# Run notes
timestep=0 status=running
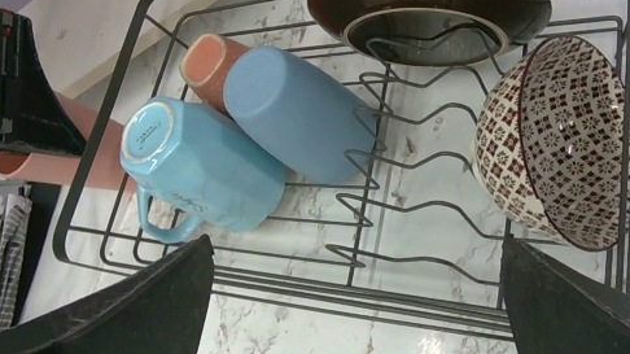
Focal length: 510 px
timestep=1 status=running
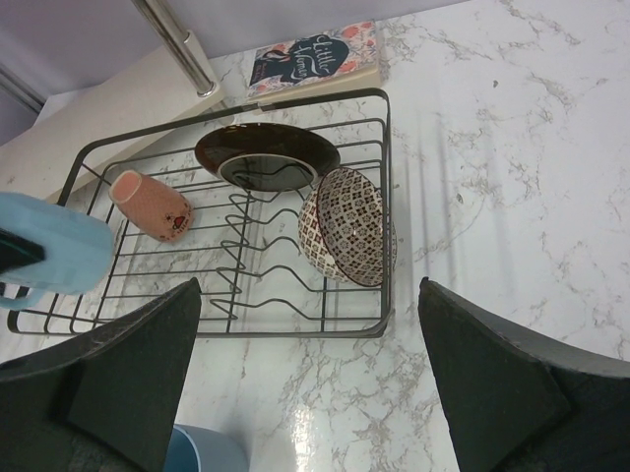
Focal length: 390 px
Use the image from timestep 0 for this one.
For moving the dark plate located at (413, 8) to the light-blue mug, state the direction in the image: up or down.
Down

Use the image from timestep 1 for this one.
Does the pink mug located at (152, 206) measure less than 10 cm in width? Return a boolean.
True

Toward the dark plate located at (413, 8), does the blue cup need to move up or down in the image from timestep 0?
Up

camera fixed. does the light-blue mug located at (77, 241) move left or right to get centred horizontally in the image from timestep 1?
Right

